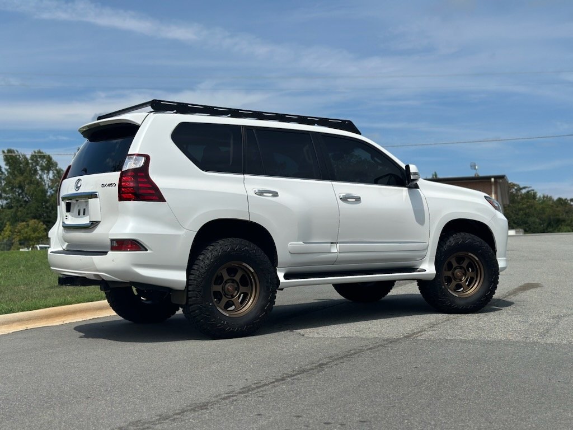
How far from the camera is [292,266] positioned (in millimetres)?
7168

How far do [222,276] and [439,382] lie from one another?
254 cm

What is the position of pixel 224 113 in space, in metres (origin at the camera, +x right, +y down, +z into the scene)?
(-0.63, -1.03, 7.18)

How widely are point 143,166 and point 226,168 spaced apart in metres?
0.87

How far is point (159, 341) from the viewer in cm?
684

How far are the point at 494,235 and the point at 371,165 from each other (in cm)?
182

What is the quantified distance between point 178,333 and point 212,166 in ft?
5.97

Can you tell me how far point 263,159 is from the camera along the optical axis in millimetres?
7172

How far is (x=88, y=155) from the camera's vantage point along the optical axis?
23.3ft

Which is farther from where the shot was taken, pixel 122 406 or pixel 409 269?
pixel 409 269

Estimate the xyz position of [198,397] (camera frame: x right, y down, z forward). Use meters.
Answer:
(-0.57, 1.20, 4.65)

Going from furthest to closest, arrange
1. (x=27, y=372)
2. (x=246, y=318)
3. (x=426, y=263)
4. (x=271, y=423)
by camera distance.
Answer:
(x=426, y=263) → (x=246, y=318) → (x=27, y=372) → (x=271, y=423)

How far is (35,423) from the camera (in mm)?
4191

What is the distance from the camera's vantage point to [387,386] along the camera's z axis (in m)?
4.85

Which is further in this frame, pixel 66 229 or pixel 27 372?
pixel 66 229

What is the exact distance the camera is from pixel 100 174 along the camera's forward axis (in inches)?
260

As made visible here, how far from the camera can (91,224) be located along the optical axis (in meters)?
6.58

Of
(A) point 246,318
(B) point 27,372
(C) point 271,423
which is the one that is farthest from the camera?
(A) point 246,318

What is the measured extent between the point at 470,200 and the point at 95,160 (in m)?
4.32

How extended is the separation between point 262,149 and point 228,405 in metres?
3.32

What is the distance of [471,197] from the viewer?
8.47 meters

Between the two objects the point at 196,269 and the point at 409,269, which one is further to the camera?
the point at 409,269

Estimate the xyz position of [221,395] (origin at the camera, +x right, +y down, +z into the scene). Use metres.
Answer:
(-0.43, 1.19, 4.70)
